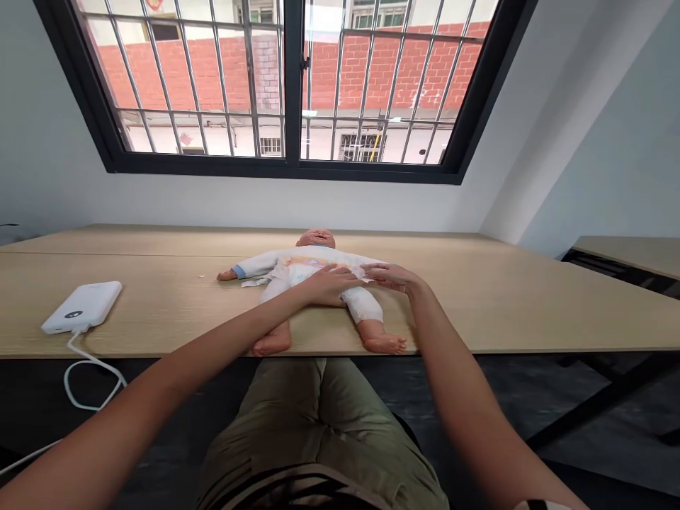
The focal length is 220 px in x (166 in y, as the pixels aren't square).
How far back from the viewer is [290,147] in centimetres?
83.7

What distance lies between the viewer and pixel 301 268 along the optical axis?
455 mm

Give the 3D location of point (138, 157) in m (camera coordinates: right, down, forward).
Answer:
(-0.764, -0.486, 0.760)

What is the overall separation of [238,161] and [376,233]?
89.4 cm

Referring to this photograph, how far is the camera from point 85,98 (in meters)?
0.643

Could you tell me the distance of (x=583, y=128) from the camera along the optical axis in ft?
2.645

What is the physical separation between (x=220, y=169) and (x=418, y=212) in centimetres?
101.7

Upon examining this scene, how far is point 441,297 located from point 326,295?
3.136ft

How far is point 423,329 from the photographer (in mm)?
367

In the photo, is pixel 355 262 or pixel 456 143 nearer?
pixel 355 262

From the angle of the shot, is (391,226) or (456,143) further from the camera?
(391,226)

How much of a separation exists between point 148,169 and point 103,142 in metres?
0.160

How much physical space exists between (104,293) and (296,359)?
418 mm

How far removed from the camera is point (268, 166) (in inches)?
34.68

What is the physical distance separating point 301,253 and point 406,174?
0.858 meters

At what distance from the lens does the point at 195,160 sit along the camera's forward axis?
814 millimetres

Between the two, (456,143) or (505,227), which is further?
(505,227)

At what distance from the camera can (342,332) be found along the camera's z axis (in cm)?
39.1

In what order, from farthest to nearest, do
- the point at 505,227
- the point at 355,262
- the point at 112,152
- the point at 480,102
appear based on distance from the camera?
the point at 505,227 → the point at 480,102 → the point at 112,152 → the point at 355,262

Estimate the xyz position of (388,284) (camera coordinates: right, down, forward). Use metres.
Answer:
(0.102, 0.084, 0.502)

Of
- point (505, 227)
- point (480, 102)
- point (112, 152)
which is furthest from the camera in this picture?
point (505, 227)

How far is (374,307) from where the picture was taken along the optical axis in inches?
15.68

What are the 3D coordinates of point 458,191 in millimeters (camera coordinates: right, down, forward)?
(573, -409, 1173)
